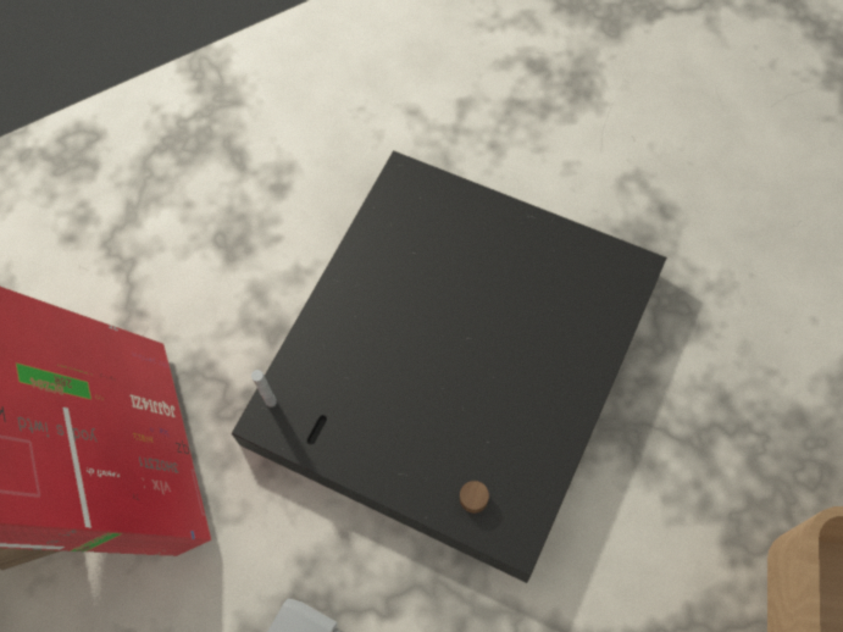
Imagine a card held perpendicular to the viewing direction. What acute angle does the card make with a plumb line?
66 degrees.
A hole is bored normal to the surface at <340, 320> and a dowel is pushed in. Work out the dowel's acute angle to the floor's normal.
0 degrees.
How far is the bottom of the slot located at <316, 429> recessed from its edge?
0.6 cm.
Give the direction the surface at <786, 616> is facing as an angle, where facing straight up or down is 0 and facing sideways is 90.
90 degrees.
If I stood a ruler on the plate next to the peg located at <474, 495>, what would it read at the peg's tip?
0.7 cm.
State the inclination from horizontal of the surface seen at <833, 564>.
0 degrees.
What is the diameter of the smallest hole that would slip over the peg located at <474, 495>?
1.3 cm.
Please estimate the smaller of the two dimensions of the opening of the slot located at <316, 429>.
0.4 cm.
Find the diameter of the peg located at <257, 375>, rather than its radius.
0.5 cm.
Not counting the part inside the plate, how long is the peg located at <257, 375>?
3.6 cm.
